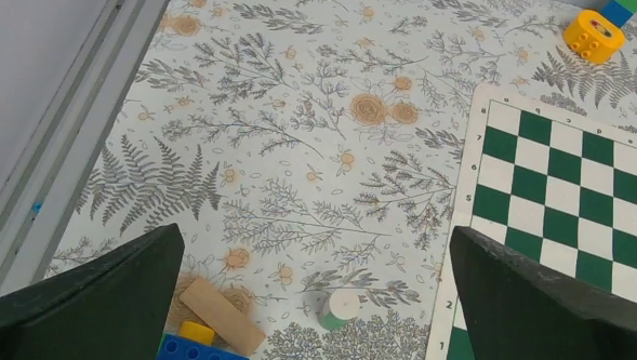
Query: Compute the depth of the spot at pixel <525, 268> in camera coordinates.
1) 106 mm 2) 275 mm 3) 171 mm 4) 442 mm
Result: 1
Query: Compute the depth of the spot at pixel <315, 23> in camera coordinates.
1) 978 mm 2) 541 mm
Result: 2
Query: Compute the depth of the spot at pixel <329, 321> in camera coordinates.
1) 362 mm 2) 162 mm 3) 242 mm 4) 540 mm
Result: 1
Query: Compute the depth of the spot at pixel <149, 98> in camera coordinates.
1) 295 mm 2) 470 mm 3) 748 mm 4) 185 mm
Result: 2
